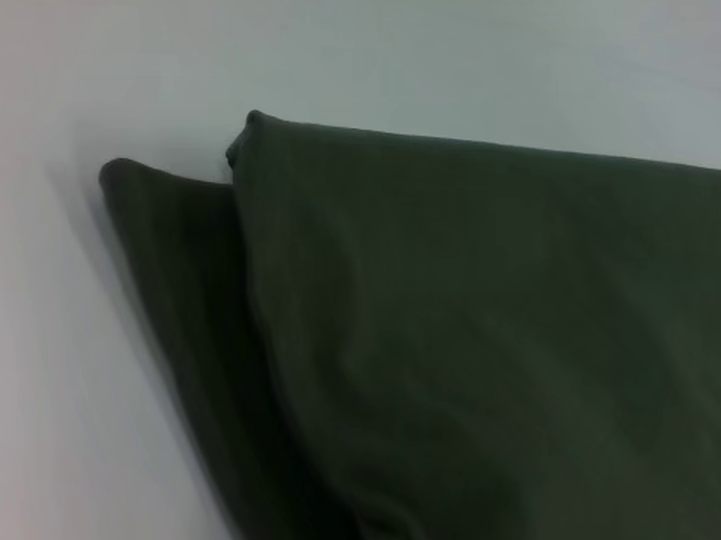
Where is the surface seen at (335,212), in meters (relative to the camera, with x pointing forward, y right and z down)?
(0.309, -0.009, -0.020)

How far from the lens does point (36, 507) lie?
0.654 ft

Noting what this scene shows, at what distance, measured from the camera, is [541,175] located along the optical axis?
401 mm

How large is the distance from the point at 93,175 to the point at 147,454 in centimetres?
9.2

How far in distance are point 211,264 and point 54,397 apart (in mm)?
69

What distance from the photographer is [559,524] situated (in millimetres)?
268

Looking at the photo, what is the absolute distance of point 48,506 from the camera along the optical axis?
0.658 ft

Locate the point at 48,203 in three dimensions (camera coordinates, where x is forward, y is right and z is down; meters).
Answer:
(0.254, -0.087, -0.019)

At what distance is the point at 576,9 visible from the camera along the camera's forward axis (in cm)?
56.4

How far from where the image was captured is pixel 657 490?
30.7cm

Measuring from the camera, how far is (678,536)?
0.298 m

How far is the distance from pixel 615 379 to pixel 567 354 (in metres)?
0.021

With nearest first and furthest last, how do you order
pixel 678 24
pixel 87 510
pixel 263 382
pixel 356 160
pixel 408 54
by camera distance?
1. pixel 87 510
2. pixel 263 382
3. pixel 356 160
4. pixel 408 54
5. pixel 678 24

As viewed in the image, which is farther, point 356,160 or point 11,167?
point 356,160

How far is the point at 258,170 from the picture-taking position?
0.984 feet

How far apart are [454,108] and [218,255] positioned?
17.3 centimetres

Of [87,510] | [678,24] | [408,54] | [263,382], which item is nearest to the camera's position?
[87,510]

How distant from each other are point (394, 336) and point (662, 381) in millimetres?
124

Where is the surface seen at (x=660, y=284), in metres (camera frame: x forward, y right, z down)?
(0.397, 0.129, 0.006)

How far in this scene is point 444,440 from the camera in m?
0.265

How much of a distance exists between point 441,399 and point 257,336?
0.059m

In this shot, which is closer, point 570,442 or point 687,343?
point 570,442

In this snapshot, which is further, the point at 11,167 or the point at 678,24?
the point at 678,24
